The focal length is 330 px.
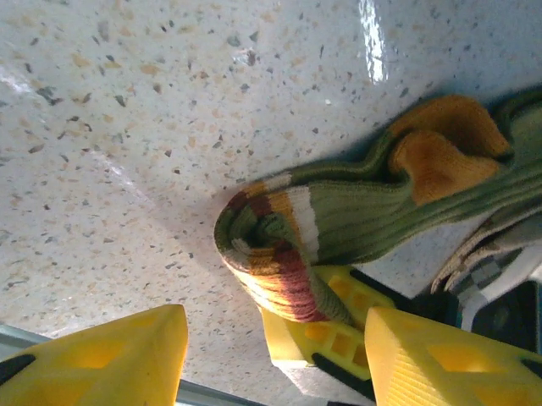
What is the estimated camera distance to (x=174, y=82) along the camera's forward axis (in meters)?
0.097

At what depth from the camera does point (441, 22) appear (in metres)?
0.116

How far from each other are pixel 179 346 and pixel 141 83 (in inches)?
2.91

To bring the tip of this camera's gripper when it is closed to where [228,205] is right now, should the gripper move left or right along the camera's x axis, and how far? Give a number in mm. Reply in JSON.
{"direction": "left", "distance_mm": 18}

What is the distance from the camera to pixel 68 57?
0.083 metres

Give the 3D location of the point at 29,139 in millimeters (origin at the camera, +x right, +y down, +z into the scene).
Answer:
(-69, -18, 93)

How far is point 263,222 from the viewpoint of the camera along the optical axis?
5.25 inches

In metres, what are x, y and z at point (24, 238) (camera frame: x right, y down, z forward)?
(-0.085, 0.012, 0.113)

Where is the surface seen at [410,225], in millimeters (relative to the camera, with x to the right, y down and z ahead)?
(78, 13, 184)

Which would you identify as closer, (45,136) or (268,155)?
(45,136)

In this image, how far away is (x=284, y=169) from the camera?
13.6 cm

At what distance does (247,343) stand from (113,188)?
6.62 inches

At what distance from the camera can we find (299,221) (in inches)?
5.77

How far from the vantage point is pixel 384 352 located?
7.8 cm

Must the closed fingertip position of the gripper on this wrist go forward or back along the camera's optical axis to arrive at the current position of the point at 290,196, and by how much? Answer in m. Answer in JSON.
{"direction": "forward", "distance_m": 0.043}

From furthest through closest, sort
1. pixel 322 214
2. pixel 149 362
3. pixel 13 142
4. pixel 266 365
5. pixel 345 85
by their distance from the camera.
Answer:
pixel 266 365
pixel 322 214
pixel 345 85
pixel 13 142
pixel 149 362

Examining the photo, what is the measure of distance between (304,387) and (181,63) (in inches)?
6.55

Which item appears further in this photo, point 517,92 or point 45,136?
point 517,92

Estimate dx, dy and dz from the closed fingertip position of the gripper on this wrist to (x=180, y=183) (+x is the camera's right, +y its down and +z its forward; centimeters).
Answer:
(-3.5, -4.1, 2.9)

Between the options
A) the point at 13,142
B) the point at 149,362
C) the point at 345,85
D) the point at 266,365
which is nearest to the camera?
the point at 149,362

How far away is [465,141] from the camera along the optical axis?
150 mm

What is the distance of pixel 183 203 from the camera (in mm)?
129

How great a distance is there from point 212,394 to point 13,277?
21.3cm

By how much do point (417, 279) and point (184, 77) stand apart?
251 millimetres

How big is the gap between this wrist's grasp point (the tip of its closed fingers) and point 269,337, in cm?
8.0

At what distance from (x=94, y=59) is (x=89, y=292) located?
3.97 inches
